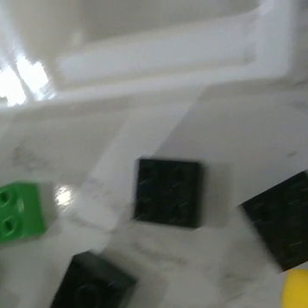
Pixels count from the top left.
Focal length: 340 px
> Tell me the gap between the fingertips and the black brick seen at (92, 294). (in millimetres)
78 millimetres
